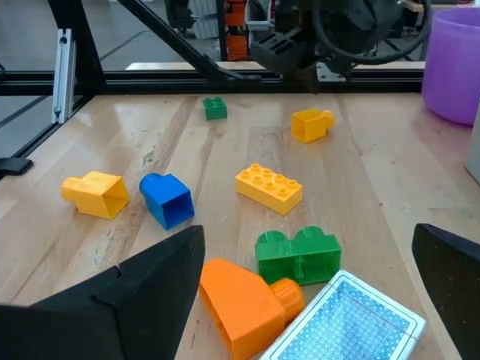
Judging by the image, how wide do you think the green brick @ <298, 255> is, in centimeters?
3.9 centimeters.
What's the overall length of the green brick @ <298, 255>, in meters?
0.063 meters.
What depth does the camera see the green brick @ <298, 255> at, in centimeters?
23.8 centimeters.
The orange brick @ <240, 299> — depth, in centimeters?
20.8 centimeters.
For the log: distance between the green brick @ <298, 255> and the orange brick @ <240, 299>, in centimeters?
5.4 centimeters.
